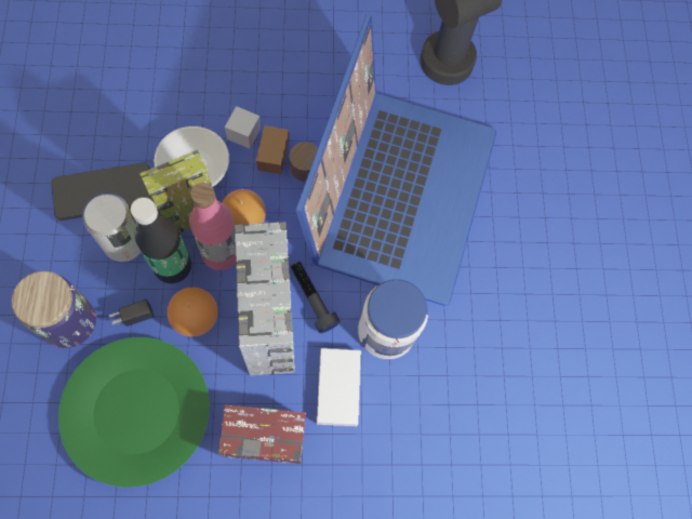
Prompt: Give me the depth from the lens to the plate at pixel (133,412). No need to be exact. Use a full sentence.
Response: Seen from the camera, the plate at pixel (133,412) lies at a depth of 110 cm.

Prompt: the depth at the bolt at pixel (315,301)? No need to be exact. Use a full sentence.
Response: The estimated depth of the bolt at pixel (315,301) from the camera is 115 cm.

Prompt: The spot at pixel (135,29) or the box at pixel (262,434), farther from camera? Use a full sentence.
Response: Of the two, the spot at pixel (135,29) and the box at pixel (262,434), the farther is the spot at pixel (135,29).

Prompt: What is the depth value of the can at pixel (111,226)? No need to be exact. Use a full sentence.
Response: The can at pixel (111,226) appears at a camera distance of 107 cm.

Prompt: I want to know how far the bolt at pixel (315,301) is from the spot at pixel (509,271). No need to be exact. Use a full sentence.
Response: The real-world distance between the bolt at pixel (315,301) and the spot at pixel (509,271) is approximately 32 cm.

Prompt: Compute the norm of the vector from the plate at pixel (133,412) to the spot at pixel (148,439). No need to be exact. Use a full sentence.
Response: From the plate at pixel (133,412) to the spot at pixel (148,439) it is 5 cm.

